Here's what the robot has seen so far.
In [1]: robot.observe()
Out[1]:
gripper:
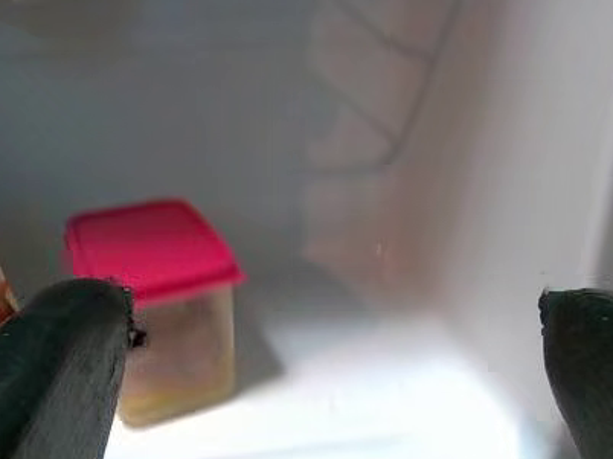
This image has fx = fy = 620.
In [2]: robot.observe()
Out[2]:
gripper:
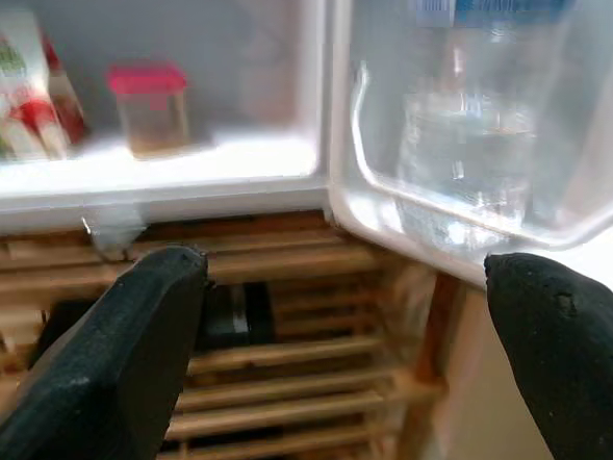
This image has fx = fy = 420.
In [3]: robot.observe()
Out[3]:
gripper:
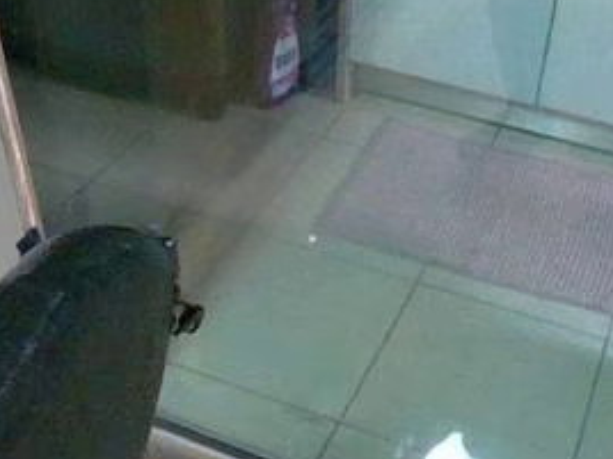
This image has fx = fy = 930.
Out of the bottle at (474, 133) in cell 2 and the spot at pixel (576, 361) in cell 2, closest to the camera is the spot at pixel (576, 361) in cell 2.
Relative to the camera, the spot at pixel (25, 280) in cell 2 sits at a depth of 12.8 in.
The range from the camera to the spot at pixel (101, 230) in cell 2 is 13.9 in.
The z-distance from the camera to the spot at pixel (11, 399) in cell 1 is 2.4 in.
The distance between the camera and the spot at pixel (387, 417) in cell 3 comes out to 36.8 in.
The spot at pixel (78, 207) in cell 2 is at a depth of 14.0 in.
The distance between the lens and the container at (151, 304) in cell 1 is 9.4 in.
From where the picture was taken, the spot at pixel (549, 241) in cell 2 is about 7.5 in away.
